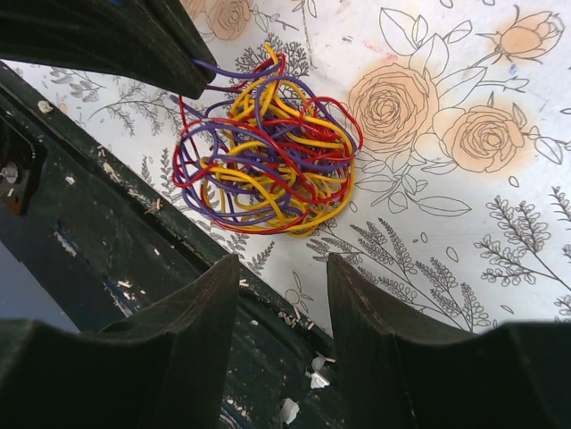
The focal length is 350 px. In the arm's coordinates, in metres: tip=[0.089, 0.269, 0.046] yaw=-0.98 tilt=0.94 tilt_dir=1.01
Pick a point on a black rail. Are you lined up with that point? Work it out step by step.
Black rail: at (98, 258)
Spot straight below the gripper: (315, 253)
Error right in the image ≈ -0.181 m
Error up in the image ≈ -0.016 m
Image right, in the arm's axes = (cos(yaw), sin(yaw)) = (cos(-0.98), sin(-0.98)) = (0.557, -0.830)
Image up, in the arm's axes = (-sin(yaw), cos(yaw)) = (0.830, 0.557)
Move = error right * image right + error up * image up = -0.181 * (0.557, -0.830) + (-0.016) * (0.830, 0.557) = (-0.114, 0.141) m
Target = tip + move = (0.089, 0.269) + (-0.114, 0.141) = (-0.025, 0.410) m
Distance to move = sqrt((-0.114)^2 + 0.141^2) = 0.181 m
Lined up (within 0.02 m)? 0.181 >= 0.02, so no
